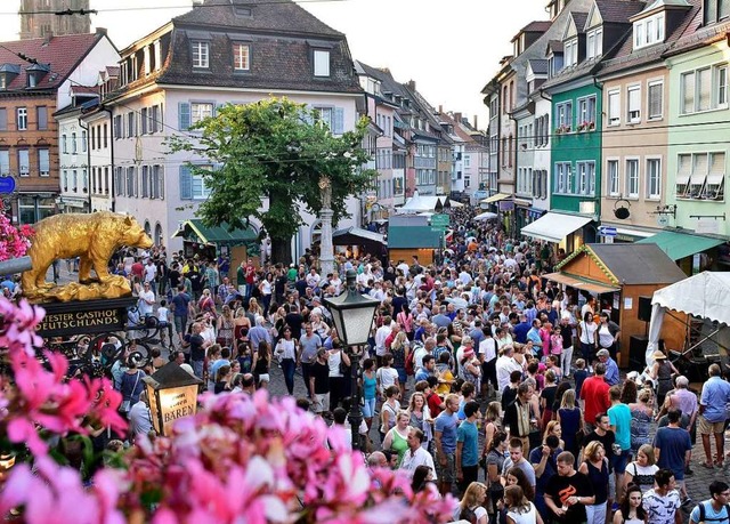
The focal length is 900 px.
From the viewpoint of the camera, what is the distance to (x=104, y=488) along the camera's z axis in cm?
160

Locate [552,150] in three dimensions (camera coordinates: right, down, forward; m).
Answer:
(8.66, -5.16, 41.47)

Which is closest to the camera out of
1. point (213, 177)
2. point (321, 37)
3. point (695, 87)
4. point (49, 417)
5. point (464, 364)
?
point (49, 417)

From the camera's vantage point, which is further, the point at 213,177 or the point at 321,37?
the point at 321,37

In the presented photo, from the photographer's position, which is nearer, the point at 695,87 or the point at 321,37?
the point at 695,87

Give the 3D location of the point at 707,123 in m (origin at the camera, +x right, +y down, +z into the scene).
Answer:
(9.95, -4.01, 26.08)

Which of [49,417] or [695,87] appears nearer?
[49,417]

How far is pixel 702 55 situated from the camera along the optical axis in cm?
2612

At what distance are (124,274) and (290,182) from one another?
23.5ft

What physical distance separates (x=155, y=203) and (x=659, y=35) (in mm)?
25142

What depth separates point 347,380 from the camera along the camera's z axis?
14.6 m

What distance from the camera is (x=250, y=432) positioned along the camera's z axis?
2.07 m

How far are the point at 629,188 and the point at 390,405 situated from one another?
22955 mm

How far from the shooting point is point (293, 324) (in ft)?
59.8

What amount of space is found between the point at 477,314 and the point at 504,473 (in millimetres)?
9124

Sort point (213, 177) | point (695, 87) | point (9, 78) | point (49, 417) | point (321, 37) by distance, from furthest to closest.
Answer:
point (9, 78) → point (321, 37) → point (213, 177) → point (695, 87) → point (49, 417)

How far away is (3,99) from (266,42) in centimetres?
3181

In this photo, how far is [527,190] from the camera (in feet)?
163

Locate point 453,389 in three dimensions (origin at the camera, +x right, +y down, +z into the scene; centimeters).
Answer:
(123, 177, 1245)

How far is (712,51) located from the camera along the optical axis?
83.4ft

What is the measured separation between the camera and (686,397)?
40.0ft

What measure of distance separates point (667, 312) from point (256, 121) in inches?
729

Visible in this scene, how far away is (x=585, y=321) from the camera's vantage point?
18.4 m
